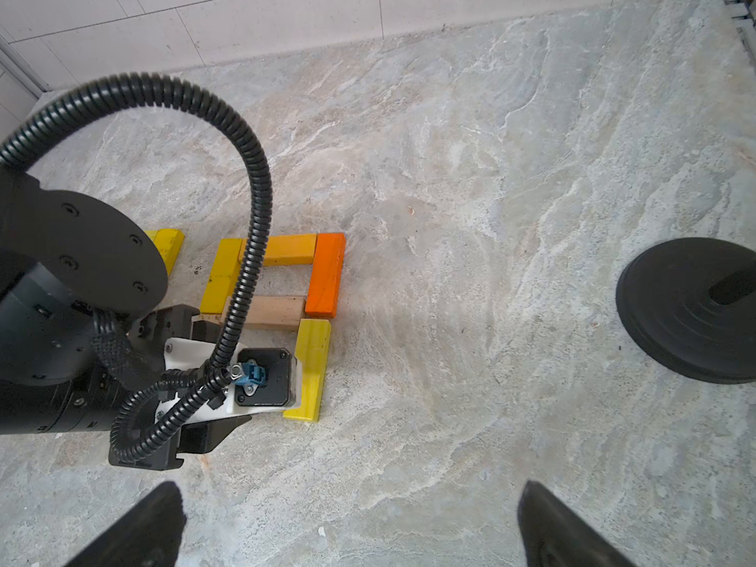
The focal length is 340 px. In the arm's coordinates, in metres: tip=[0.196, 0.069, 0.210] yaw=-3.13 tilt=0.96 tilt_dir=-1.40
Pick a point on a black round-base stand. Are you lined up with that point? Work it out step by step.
Black round-base stand: pixel (711, 302)
Spot straight below the gripper: (402, 493)
Gap right in the picture ≈ 0.245 m
Gap up in the picture ≈ 0.124 m
Picture right, in the arm's axes = (cos(yaw), sin(yaw)) = (cos(-3.13), sin(-3.13)) = (-1.000, -0.012)
Picture up, in the arm's axes = (-sin(yaw), cos(yaw)) = (0.012, -1.000)
Move = gap right * picture right + gap up * picture up = 0.245 * (-1.000, -0.012) + 0.124 * (0.012, -1.000) = (-0.244, -0.127) m
Target = tip + move = (0.196, 0.069) + (-0.244, -0.127) = (-0.048, -0.058) m
Length of the move = sqrt((-0.244)^2 + (-0.127)^2) = 0.275 m
Lined up (within 0.02 m)? 0.275 >= 0.02, so no
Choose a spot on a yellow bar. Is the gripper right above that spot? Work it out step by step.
Yellow bar: pixel (218, 290)
Spot straight below the gripper: (402, 493)
Gap right in the picture ≈ -0.183 m
Gap up in the picture ≈ 0.181 m
Picture right, in the arm's axes = (cos(yaw), sin(yaw)) = (cos(-3.13), sin(-3.13)) = (-1.000, -0.012)
Picture up, in the arm's axes = (-sin(yaw), cos(yaw)) = (0.012, -1.000)
Move = gap right * picture right + gap up * picture up = -0.183 * (-1.000, -0.012) + 0.181 * (0.012, -1.000) = (0.185, -0.179) m
Target = tip + move = (0.196, 0.069) + (0.185, -0.179) = (0.381, -0.110) m
Length of the move = sqrt(0.185^2 + (-0.179)^2) = 0.257 m
Lined up (within 0.02 m)? 0.257 >= 0.02, so no
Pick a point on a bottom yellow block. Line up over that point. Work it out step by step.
Bottom yellow block: pixel (314, 328)
Spot straight below the gripper: (402, 493)
Gap right in the picture ≈ -0.074 m
Gap up in the picture ≈ 0.131 m
Picture right, in the arm's axes = (cos(yaw), sin(yaw)) = (cos(-3.13), sin(-3.13)) = (-1.000, -0.012)
Picture up, in the arm's axes = (-sin(yaw), cos(yaw)) = (0.012, -1.000)
Move = gap right * picture right + gap up * picture up = -0.074 * (-1.000, -0.012) + 0.131 * (0.012, -1.000) = (0.076, -0.130) m
Target = tip + move = (0.196, 0.069) + (0.076, -0.130) = (0.272, -0.061) m
Length of the move = sqrt(0.076^2 + (-0.130)^2) = 0.151 m
Lined up before moving (within 0.02 m)? 0.151 >= 0.02, so no
